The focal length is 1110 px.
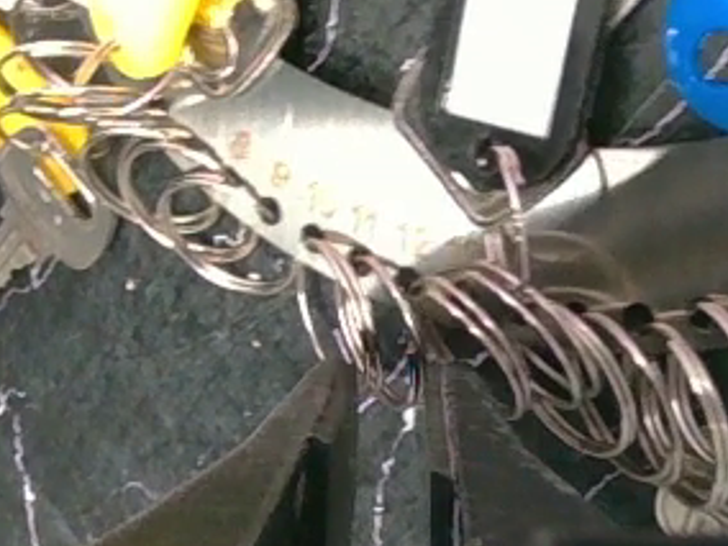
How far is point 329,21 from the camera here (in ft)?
0.50

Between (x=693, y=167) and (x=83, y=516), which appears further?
(x=83, y=516)

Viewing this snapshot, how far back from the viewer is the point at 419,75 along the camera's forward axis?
13.6 cm

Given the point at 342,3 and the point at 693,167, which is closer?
the point at 693,167

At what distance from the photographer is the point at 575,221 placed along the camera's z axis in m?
0.13

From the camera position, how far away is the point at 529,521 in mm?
88

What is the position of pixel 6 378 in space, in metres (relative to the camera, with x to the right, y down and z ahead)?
(-0.071, 0.021, 0.227)

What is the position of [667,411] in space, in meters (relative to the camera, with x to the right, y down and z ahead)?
(0.035, 0.016, 0.127)

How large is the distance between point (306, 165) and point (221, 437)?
0.199ft

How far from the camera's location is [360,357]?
0.16 metres

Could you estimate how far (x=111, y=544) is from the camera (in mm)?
87

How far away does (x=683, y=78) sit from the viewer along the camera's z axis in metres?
0.12

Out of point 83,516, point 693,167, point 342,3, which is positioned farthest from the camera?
point 83,516

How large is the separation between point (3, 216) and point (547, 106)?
0.12m

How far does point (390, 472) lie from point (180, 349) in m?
0.04

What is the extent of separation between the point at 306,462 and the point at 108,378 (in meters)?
0.10

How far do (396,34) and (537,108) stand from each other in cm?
2.7

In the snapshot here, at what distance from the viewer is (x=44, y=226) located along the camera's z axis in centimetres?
20.0

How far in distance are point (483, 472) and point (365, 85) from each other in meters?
0.07

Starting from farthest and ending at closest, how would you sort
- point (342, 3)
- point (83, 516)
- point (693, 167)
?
point (83, 516)
point (342, 3)
point (693, 167)

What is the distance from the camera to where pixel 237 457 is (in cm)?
10.7

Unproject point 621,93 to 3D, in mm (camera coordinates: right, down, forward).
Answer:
(31, -21, 130)
